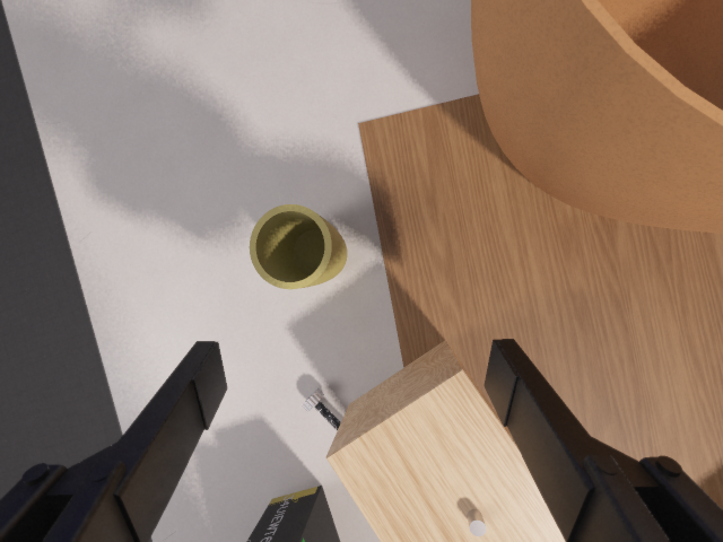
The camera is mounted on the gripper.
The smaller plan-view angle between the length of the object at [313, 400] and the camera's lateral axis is 44 degrees.
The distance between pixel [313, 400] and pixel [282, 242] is 0.098 m.
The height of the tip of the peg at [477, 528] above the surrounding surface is 0.007 m.
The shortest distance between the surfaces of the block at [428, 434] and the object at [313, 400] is 0.007 m.
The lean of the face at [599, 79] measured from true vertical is 1 degree.
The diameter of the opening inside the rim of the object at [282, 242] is 0.035 m.
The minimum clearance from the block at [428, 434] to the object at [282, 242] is 0.070 m.
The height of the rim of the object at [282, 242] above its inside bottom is 0.051 m.
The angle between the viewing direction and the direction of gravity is 7 degrees.
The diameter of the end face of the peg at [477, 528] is 0.007 m.
